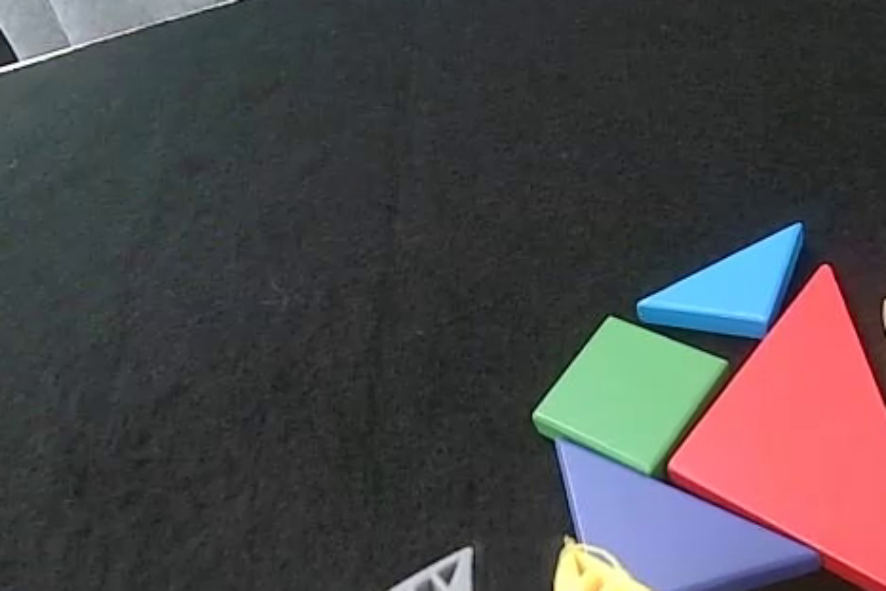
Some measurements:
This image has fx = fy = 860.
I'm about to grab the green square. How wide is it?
3.4 centimetres

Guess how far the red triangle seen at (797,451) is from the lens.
19.0 centimetres

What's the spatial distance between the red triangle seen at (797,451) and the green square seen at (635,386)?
4.0 centimetres

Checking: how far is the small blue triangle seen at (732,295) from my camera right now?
21.8 centimetres

